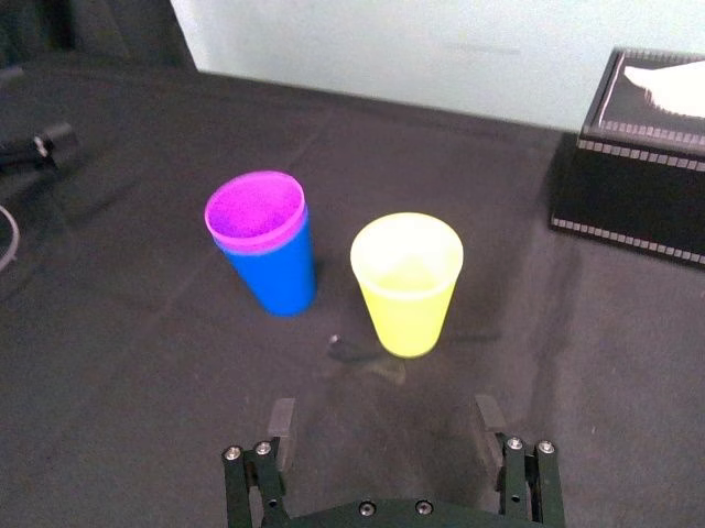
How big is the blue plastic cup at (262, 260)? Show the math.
Real size ≈ 10.2 cm
Endpoints: (251, 173), (269, 311)
Size in the image = sqrt((269 - 251)^2 + (311 - 173)^2) = 139 px
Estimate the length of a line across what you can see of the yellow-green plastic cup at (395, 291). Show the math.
Real size ≈ 8.9 cm
Endpoints: (380, 339), (420, 213)
Size in the image = sqrt((420 - 380)^2 + (339 - 213)^2) = 132 px
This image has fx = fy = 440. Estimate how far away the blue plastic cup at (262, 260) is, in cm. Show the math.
Depth = focal length * real size / size in the image = 440 * 10.2 / 139 = 32.3 cm
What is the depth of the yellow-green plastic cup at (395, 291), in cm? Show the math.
Depth = focal length * real size / size in the image = 440 * 8.9 / 132 = 29.7 cm
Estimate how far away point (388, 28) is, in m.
0.726
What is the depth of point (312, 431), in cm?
27.3
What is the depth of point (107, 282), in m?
0.375
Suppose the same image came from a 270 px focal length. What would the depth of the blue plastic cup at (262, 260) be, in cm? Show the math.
Depth = focal length * real size / size in the image = 270 * 10.2 / 139 = 19.8 cm
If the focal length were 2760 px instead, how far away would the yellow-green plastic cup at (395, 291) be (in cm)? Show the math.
Depth = focal length * real size / size in the image = 2760 * 8.9 / 132 = 186.1 cm
